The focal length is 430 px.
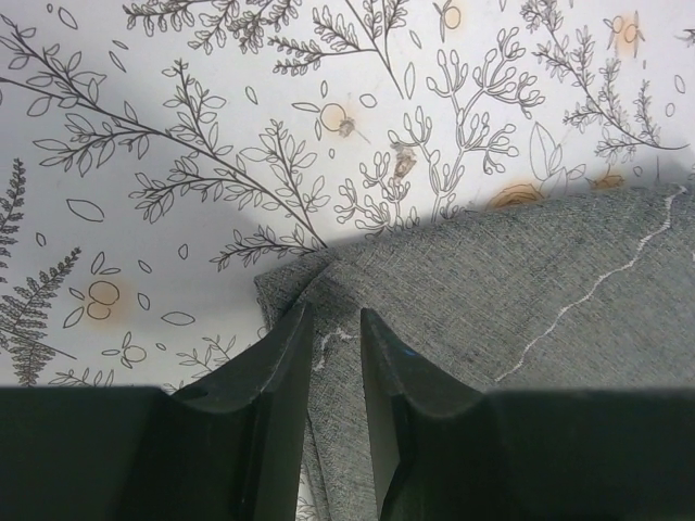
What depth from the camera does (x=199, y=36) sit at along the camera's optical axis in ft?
0.40

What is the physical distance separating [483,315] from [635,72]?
12.5cm

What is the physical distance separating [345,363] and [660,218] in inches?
5.77

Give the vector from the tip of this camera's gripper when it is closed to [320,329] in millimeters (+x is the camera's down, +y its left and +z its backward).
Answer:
(6, 5, -10)

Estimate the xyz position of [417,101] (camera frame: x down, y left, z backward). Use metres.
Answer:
(-0.058, -0.028, -0.151)

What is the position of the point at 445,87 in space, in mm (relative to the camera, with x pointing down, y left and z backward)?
(-64, -39, -153)

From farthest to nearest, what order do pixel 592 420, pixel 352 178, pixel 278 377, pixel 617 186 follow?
1. pixel 617 186
2. pixel 352 178
3. pixel 278 377
4. pixel 592 420

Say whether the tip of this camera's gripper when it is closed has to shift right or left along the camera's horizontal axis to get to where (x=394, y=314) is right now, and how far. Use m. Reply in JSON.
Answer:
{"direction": "right", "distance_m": 0.024}

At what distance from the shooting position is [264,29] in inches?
4.97

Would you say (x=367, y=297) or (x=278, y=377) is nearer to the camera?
(x=278, y=377)

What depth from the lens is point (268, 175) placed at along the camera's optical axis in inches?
5.55

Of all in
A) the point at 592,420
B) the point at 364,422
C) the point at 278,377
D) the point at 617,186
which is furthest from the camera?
the point at 617,186

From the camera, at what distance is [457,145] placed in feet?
0.54

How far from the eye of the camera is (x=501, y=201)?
180 millimetres

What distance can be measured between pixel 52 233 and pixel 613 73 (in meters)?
0.22

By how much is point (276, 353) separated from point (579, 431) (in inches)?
2.92

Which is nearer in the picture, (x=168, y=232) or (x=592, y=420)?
(x=592, y=420)

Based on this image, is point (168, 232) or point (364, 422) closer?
point (168, 232)

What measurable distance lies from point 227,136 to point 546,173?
5.31 inches

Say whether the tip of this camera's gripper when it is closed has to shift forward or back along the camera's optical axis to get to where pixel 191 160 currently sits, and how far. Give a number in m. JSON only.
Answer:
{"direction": "back", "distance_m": 0.018}

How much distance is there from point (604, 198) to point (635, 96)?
51 millimetres

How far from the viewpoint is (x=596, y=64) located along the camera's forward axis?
0.571 ft

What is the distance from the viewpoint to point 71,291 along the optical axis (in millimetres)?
131

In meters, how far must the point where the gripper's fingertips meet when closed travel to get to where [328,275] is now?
0.01

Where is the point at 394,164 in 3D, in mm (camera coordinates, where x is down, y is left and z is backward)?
(-37, -20, -156)

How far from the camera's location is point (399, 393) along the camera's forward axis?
0.07m

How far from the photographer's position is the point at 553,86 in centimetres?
17.0
